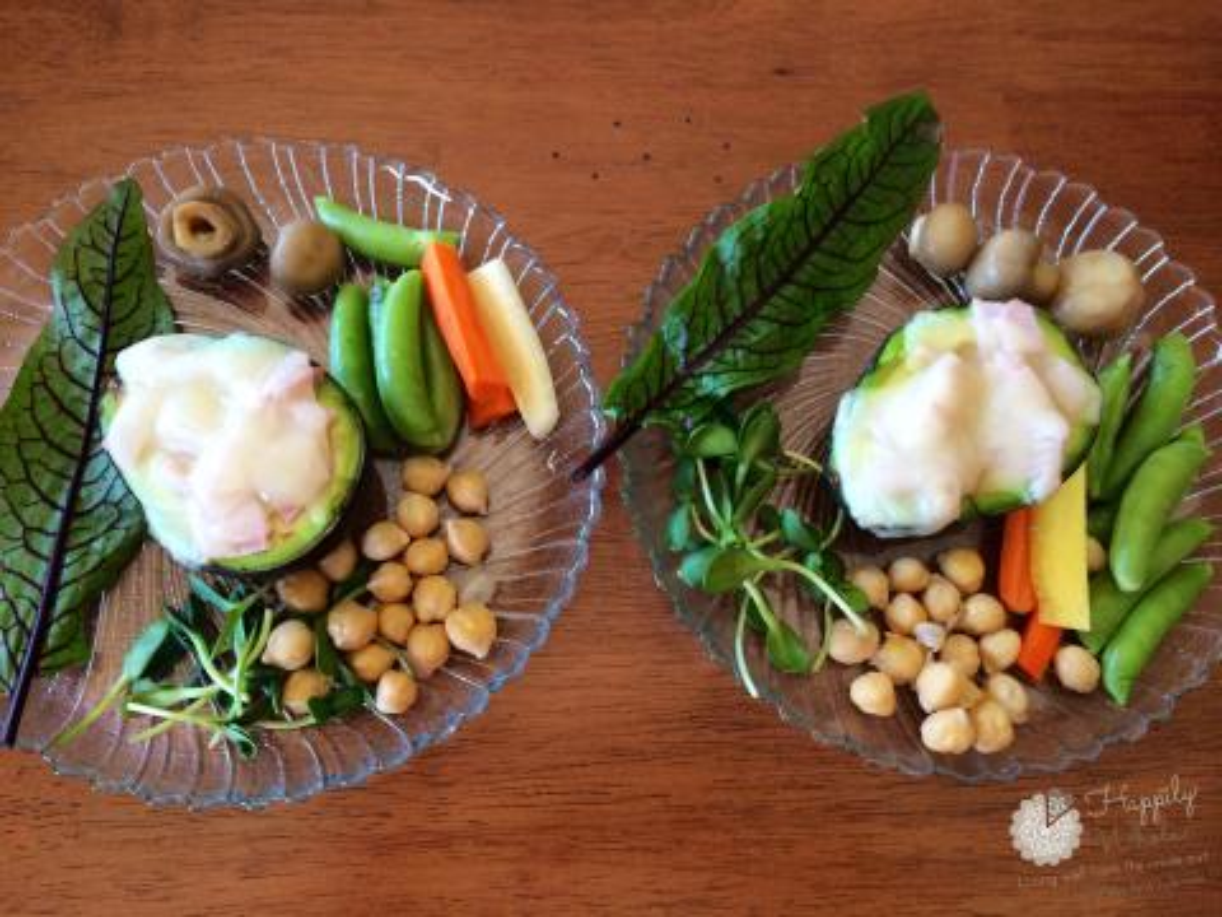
<question>How far is the green vegetable seen at x=780, y=276 from where the picture was taken? Report lengths in cm.</question>
<answer>approximately 54.7 centimetres</answer>
<question>Compute the depth of the sliced mushroom seen at x=207, y=233 in camera coordinates. Report lengths in cm.</question>
<answer>approximately 56.2 centimetres</answer>
<question>What's the depth of the spot at x=210, y=485 in this frame? Report lengths in cm.</question>
<answer>approximately 51.6 centimetres</answer>
<question>What is the depth value of the stuffed avocado half seen at x=963, y=419? Report lengths in cm.</question>
<answer>approximately 54.1 centimetres</answer>
<question>What is the depth value of the spot at x=1202, y=775? Report lengths in cm.</question>
<answer>approximately 58.6 centimetres</answer>
<question>depth from camera for the green snap pea pod seen at x=403, y=360
Report lengths in cm.</question>
<answer>approximately 55.1 centimetres</answer>
